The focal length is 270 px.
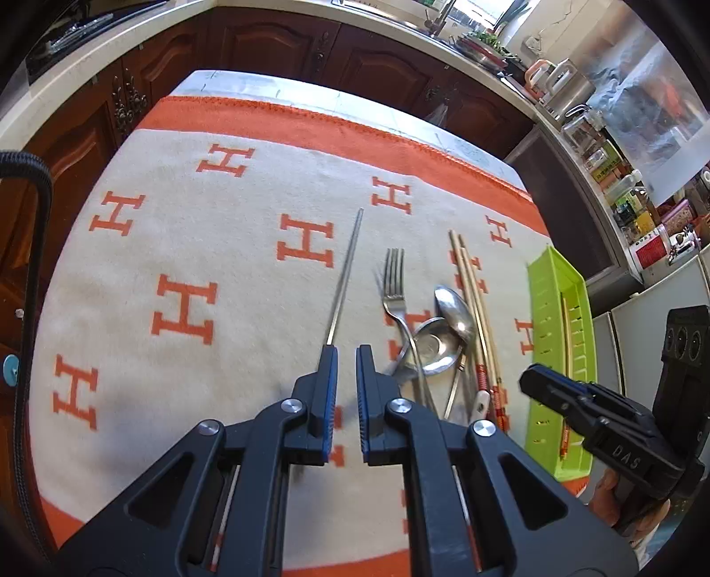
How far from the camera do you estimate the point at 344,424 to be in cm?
16.7

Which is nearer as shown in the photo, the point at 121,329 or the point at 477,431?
the point at 477,431

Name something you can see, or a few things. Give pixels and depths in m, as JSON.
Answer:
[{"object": "metal chopstick", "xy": [346, 275], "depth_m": 0.218}, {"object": "fork", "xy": [395, 284], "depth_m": 0.230}, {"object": "table", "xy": [249, 80], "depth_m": 0.312}]

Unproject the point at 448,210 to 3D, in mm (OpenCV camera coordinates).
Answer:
(122, -82, 308)

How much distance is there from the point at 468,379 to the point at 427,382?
0.046 meters

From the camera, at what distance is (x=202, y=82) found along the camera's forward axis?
27.9 centimetres

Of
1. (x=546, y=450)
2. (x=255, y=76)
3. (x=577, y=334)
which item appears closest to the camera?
(x=546, y=450)

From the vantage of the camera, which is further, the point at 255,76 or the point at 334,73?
the point at 334,73

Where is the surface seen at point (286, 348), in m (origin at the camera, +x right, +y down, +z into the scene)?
(-0.041, 0.047, 0.177)

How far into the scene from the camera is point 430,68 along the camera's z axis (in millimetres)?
606

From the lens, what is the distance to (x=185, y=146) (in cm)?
21.8

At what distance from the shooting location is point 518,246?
343mm

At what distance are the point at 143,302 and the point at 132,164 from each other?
151mm

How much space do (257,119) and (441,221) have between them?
24.6cm

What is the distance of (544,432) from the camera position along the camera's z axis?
0.621 feet

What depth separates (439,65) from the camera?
593mm

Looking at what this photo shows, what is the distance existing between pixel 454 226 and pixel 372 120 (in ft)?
0.652

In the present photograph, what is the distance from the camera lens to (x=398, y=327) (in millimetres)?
214
